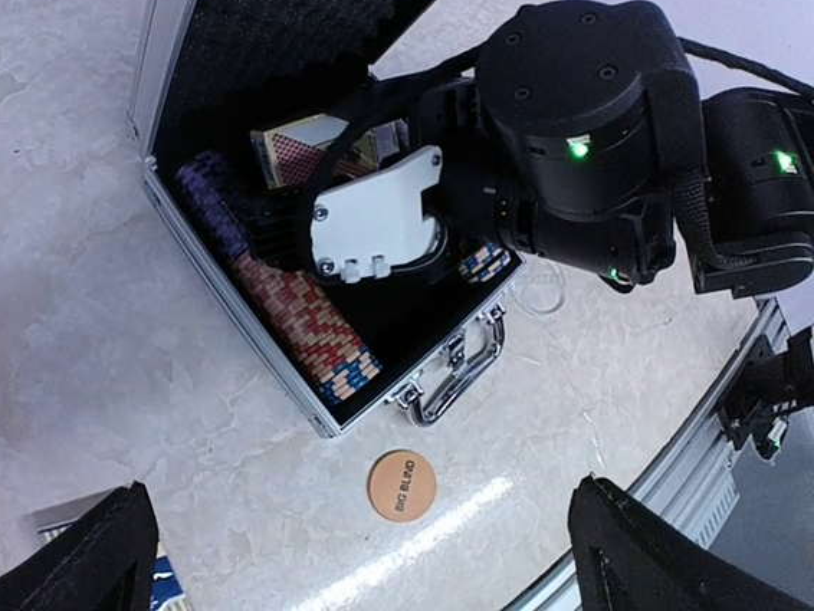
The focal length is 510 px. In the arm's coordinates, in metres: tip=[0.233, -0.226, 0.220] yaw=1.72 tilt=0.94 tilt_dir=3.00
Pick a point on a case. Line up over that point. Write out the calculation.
Case: pixel (272, 15)
Spot straight below the gripper: (230, 494)
Error right in the image ≈ -0.016 m, after correcting for the viewing angle (in raw pixels, the point is right of the landing spot)
Error up in the image ≈ 0.233 m
Image right, in the arm's axes = (cos(yaw), sin(yaw)) = (cos(1.72), sin(1.72)) = (-0.149, 0.989)
Image up, in the arm's axes = (-sin(yaw), cos(yaw)) = (-0.989, -0.149)
Move = error right × image right + error up × image up = -0.016 × (-0.149, 0.989) + 0.233 × (-0.989, -0.149) = (-0.228, -0.051) m
New position = tip + move = (0.233, -0.226) + (-0.228, -0.051) = (0.005, -0.277) m
Distance to move = √((-0.228)² + (-0.051)²) = 0.234 m
Already lined up (within 0.02 m)? 0.234 ≥ 0.02, so no
